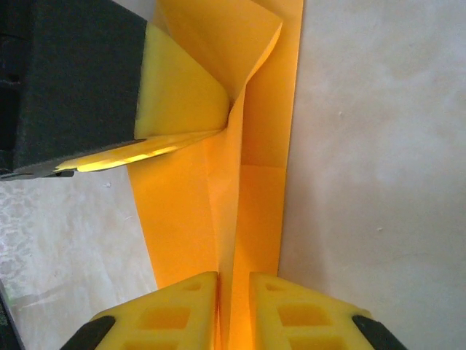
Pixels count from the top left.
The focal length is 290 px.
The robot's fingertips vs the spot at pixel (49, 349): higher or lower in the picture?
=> Higher
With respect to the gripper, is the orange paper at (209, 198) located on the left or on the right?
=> Left
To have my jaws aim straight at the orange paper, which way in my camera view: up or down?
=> Up
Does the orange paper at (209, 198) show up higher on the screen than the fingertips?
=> Yes
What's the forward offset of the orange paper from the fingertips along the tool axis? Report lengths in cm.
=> Approximately 3.3 cm
